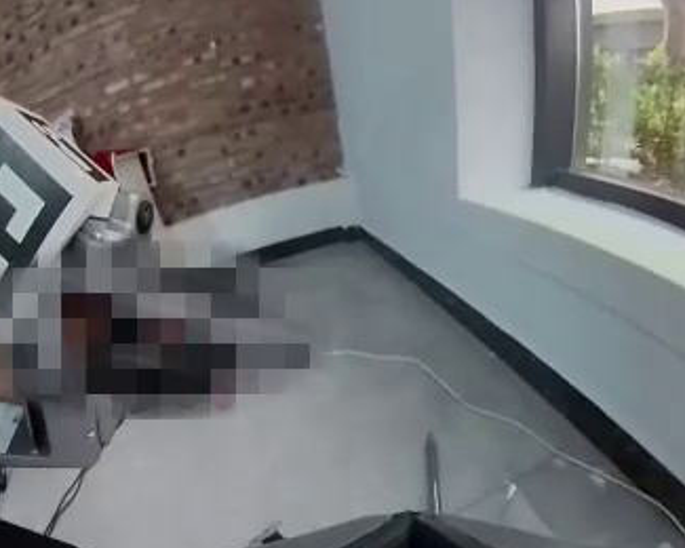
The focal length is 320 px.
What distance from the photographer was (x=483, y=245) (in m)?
0.722

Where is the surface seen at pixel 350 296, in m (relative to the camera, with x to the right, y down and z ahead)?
(0.030, 0.082, 1.227)

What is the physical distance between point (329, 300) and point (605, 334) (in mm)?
952

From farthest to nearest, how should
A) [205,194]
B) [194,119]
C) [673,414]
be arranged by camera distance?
[205,194] > [194,119] > [673,414]

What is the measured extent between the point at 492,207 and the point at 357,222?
3.818ft

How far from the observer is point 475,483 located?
45.2 cm

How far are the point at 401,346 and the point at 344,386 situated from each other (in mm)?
207

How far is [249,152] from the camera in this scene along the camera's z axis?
167.7cm

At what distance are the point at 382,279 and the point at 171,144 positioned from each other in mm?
1222

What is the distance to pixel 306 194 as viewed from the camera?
1.787 meters

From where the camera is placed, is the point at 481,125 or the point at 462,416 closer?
the point at 462,416

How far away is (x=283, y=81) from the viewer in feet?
5.206

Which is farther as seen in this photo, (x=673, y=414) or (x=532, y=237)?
(x=532, y=237)

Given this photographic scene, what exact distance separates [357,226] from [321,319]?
0.820 meters

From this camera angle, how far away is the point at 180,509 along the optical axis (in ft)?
1.799

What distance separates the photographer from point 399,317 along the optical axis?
40.17 inches

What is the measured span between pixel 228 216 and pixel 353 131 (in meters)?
0.753

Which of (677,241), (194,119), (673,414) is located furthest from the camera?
(194,119)

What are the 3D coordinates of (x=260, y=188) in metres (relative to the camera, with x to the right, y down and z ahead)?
(-0.433, -0.452, 1.754)

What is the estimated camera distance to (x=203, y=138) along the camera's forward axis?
1590 millimetres

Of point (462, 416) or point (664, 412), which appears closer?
point (664, 412)

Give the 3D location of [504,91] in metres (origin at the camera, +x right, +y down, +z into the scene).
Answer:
(0.362, -0.464, 0.700)

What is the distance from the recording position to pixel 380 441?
1.962ft
